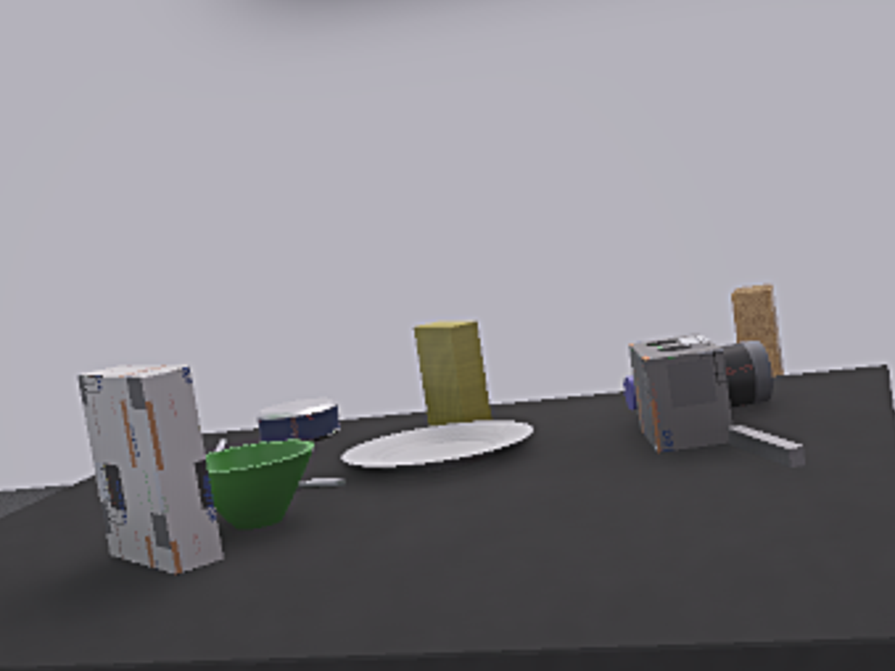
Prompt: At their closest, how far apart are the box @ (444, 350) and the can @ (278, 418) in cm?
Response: 11.0

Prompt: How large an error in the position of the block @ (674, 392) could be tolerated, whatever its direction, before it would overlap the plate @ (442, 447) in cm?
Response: 9.3

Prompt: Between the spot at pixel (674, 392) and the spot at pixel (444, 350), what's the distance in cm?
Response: 28.1

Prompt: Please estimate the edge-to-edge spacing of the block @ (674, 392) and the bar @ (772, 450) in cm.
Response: 0.8

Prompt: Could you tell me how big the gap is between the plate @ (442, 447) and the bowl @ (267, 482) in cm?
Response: 8.3

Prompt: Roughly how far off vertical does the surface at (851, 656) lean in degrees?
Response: 2

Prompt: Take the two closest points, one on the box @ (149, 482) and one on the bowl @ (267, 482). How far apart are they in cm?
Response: 2.0

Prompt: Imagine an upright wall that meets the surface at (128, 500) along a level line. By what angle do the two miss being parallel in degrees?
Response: 0

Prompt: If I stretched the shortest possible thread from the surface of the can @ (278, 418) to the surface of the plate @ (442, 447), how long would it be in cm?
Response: 13.3

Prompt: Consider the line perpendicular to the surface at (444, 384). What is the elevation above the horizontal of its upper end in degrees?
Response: 1

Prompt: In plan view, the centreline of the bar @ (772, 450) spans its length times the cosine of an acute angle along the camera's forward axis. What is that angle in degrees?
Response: 11

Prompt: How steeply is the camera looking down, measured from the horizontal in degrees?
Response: 6

